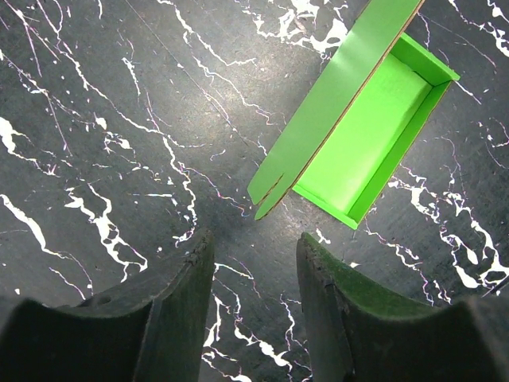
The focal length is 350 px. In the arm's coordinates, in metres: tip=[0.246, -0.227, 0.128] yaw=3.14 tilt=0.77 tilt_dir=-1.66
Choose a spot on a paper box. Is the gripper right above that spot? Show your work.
Paper box: pixel (348, 135)
Spot straight below the gripper: (243, 202)
Offset right in the picture ≈ 0.079 m
Offset up in the picture ≈ 0.049 m
Picture right, in the arm's axes = (cos(yaw), sin(yaw)) = (cos(3.14), sin(3.14)) = (-1.000, 0.002)
Picture up, in the arm's axes = (-sin(yaw), cos(yaw)) = (-0.002, -1.000)
Move = offset right × picture right + offset up × picture up = 0.079 × (-1.000, 0.002) + 0.049 × (-0.002, -1.000) = (-0.079, -0.049) m
New position = tip + move = (0.246, -0.227) + (-0.079, -0.049) = (0.167, -0.276) m
Length of the move = √((-0.079)² + (-0.049)²) = 0.093 m
Lined up (within 0.02 m)? 0.093 ≥ 0.02, so no
